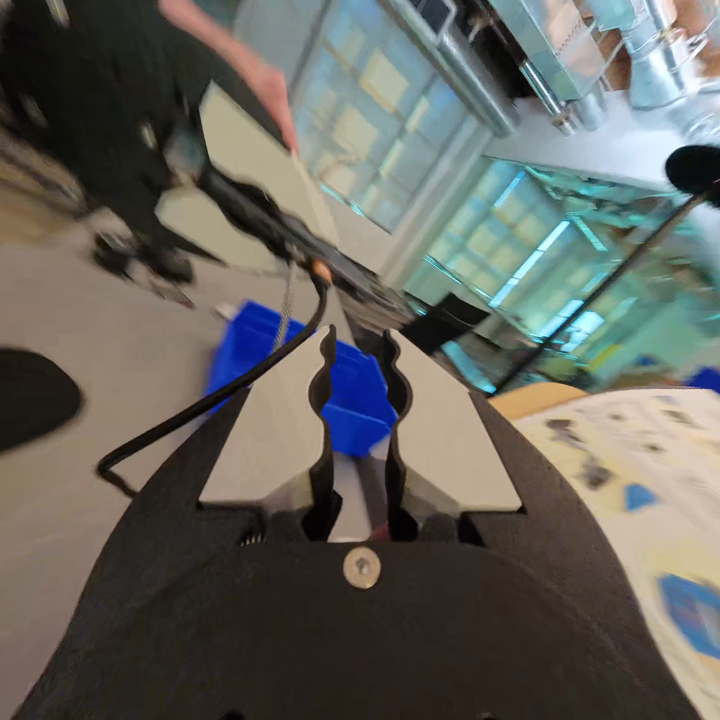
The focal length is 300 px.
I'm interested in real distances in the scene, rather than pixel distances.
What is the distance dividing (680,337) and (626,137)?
324.7 centimetres

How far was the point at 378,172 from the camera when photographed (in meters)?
4.677

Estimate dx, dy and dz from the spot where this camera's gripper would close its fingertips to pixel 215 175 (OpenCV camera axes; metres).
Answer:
(-0.075, -0.079, 0.002)

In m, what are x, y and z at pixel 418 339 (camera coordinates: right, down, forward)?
(0.273, -0.093, 1.406)

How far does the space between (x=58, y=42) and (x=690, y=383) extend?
171.5cm

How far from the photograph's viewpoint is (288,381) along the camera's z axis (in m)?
0.097

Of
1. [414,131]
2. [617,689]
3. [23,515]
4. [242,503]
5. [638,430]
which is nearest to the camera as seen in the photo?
[617,689]

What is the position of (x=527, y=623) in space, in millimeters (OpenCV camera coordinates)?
(24, 38, 44)

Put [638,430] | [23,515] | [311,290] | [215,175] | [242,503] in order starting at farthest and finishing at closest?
[311,290] → [638,430] → [23,515] → [215,175] → [242,503]

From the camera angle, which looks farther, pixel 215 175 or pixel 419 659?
pixel 215 175

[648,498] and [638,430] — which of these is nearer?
[648,498]

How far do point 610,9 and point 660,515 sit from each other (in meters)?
3.298

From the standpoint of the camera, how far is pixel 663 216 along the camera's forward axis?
3252 millimetres

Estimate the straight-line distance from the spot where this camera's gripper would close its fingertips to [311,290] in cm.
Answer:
109.9

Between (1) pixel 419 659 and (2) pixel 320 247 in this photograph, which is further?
(2) pixel 320 247

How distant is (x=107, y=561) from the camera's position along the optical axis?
2.10 inches

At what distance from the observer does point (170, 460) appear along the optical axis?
7.1cm

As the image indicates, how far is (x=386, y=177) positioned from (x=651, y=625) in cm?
546.4

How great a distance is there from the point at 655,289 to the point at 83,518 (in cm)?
649.1

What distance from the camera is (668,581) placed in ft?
0.761

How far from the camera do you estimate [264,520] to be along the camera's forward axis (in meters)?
0.063

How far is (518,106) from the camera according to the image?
4088 mm

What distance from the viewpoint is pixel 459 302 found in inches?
47.99

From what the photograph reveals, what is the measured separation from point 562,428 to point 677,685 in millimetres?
346

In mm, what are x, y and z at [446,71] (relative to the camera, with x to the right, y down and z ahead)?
(1141, -3826, 4005)

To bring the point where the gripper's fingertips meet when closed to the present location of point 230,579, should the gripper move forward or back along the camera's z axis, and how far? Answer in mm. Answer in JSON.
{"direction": "back", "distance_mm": 105}

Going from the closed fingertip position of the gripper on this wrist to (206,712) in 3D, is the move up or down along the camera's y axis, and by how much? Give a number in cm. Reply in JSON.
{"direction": "down", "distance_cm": 5.7}
